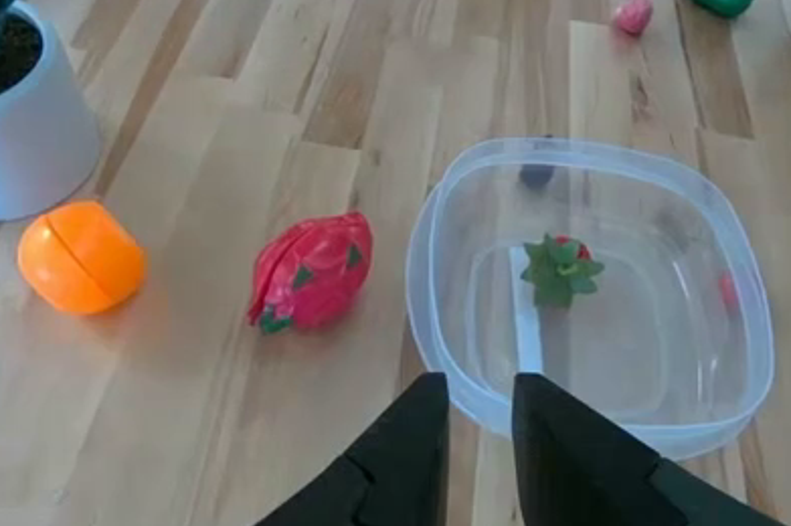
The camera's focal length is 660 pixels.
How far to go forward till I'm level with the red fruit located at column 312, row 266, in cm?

19.1

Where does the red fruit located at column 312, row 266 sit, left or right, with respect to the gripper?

left

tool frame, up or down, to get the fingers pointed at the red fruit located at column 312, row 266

down

